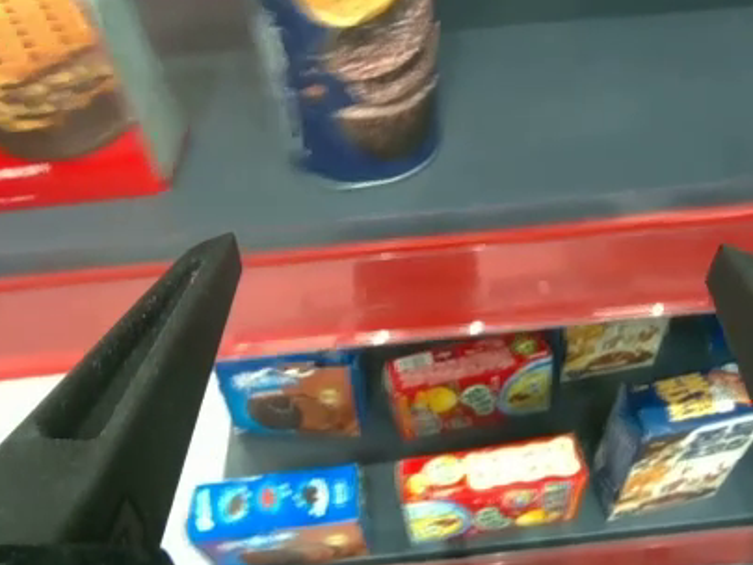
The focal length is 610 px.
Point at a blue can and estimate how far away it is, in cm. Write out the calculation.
Location: (361, 47)
Endpoints: (283, 70), (437, 70)
Apparent size = 437 - 283 = 154 px
True size: about 5.2 cm
Distance = focal length * true size / apparent size = 610 * 5.2 / 154 = 20.6 cm
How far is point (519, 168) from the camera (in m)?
0.228
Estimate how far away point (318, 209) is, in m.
0.219
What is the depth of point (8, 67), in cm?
19.1
